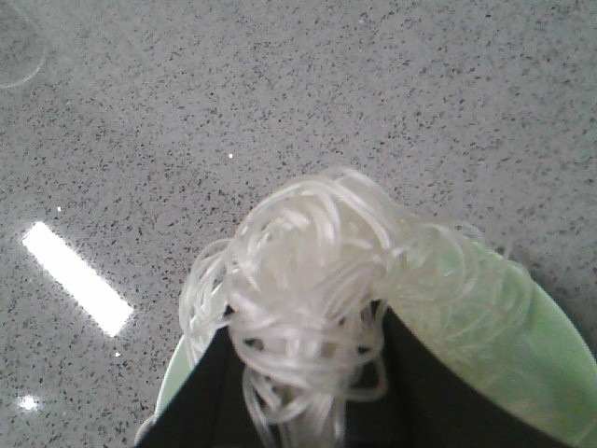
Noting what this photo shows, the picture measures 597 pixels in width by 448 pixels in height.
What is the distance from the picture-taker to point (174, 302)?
0.260m

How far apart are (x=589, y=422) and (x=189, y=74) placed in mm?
315

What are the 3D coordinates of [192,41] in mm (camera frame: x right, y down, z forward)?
(-81, -135, 365)

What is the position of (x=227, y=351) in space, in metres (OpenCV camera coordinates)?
(-0.013, 0.027, 0.091)

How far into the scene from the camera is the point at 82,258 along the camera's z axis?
29.8 cm

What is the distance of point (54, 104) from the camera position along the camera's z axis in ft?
1.269

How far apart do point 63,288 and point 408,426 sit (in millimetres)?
269

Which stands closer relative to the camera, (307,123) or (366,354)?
(366,354)

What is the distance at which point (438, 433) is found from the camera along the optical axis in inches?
2.57

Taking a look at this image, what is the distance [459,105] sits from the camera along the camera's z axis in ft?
0.845

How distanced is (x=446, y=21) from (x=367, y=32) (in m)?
0.050

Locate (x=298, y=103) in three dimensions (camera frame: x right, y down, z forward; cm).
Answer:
(0.2, -7.1, 29.8)

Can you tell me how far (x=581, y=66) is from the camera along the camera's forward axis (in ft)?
0.801

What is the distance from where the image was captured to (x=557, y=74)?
24.7 cm

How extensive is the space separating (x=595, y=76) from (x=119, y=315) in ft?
0.949

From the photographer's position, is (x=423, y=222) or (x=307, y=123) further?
(x=307, y=123)

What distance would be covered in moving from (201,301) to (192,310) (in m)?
0.020

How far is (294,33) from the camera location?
331 mm

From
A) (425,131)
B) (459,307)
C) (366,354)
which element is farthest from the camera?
(425,131)

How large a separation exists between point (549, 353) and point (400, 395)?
4.96 inches

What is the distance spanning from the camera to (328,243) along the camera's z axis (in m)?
0.116

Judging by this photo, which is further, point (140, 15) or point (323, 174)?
point (140, 15)

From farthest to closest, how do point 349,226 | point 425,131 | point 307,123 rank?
point 307,123, point 425,131, point 349,226
